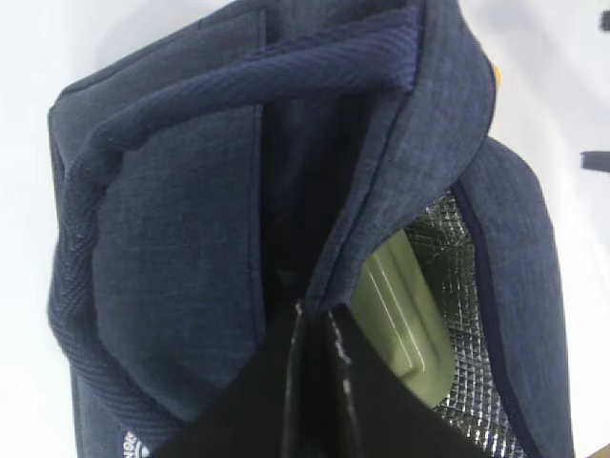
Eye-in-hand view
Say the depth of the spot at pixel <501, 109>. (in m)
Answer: about 0.284 meters
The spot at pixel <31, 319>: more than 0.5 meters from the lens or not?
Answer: no
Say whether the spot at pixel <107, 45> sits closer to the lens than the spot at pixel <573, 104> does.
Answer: yes
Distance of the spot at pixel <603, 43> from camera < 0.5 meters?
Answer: yes
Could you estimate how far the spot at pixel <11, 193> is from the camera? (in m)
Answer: about 0.189 meters
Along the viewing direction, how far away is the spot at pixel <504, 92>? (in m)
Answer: about 0.286 meters
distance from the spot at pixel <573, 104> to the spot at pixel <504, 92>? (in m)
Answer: about 0.047 meters
